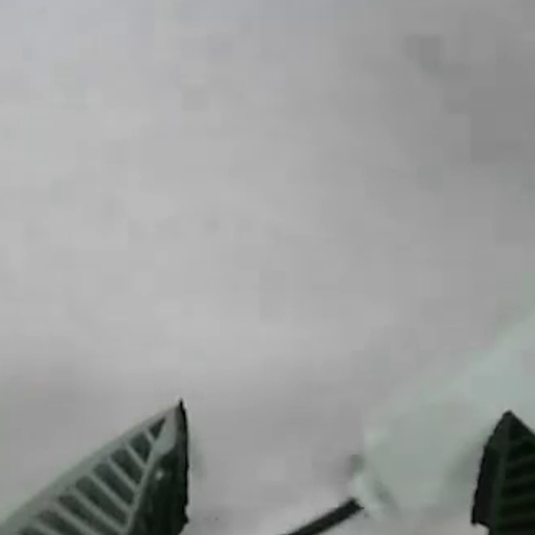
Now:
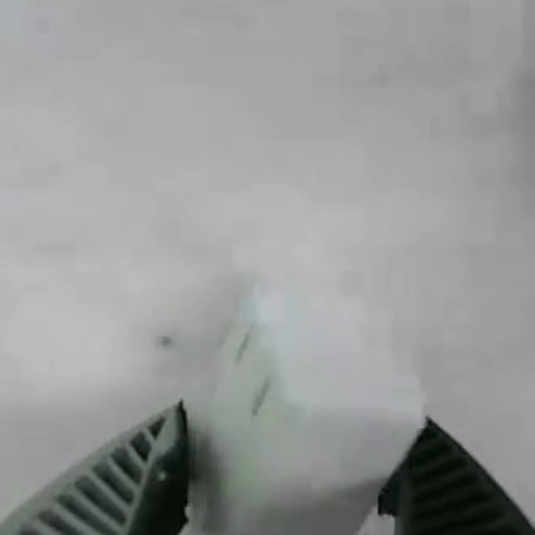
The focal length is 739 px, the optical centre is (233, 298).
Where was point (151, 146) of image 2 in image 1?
out of view
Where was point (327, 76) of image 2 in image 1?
out of view
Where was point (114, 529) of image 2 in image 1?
on the gripper
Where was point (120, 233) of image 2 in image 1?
out of view
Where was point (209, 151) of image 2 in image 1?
out of view
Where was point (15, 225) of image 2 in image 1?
out of view
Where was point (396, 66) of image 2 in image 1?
out of view
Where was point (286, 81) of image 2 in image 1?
out of view
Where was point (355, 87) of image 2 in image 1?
out of view
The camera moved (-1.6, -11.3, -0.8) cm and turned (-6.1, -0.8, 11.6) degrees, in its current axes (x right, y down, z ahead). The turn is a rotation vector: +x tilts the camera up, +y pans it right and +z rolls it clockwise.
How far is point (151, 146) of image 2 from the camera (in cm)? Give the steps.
In image 1: out of view, so can't triangulate
Estimated depth ≈ 12.4 cm
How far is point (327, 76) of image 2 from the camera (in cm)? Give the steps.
In image 1: out of view, so can't triangulate
Estimated depth ≈ 11.9 cm
